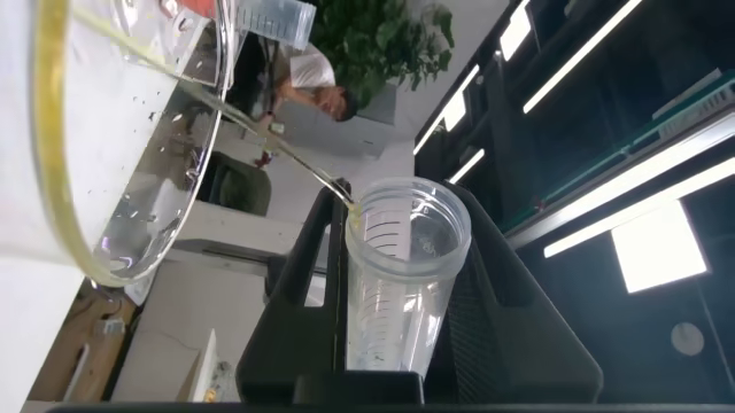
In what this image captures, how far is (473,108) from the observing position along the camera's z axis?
5235 millimetres

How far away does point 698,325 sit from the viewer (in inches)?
92.95

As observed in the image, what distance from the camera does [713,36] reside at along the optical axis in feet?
8.610

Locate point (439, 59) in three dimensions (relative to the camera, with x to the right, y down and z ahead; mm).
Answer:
(625, -1267, 3112)

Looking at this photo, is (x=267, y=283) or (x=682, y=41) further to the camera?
(x=682, y=41)

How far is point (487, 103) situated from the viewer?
4.862m

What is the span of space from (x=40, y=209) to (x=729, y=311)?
3.162m

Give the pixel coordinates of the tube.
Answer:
(401, 286)

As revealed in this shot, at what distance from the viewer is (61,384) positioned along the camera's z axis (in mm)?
1841

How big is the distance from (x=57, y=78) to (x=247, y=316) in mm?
3070

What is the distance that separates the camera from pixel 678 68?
2834mm

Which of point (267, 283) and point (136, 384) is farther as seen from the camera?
point (136, 384)

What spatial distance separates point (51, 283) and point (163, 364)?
9.818ft

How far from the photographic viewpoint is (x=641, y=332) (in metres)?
2.712

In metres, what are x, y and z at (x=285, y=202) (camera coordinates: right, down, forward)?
(-0.744, -0.074, 3.512)

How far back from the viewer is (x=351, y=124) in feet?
11.342

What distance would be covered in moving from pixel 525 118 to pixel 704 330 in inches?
106.82
